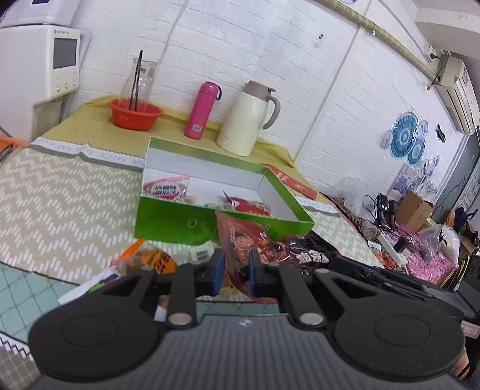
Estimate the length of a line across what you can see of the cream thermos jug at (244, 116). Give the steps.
True size: about 14.2 cm
Endpoints: (230, 108), (266, 129)
Apparent size = sqrt((266 - 230)^2 + (129 - 108)^2) = 42 px
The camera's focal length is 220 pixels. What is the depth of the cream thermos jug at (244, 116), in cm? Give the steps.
Distance from the camera = focal length * true size / apparent size = 220 * 14.2 / 42 = 74.4 cm
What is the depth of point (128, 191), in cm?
34.0
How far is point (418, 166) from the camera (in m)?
1.310
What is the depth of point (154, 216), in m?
0.258
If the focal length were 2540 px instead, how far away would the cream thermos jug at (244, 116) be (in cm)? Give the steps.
Distance from the camera = focal length * true size / apparent size = 2540 * 14.2 / 42 = 858.8 cm
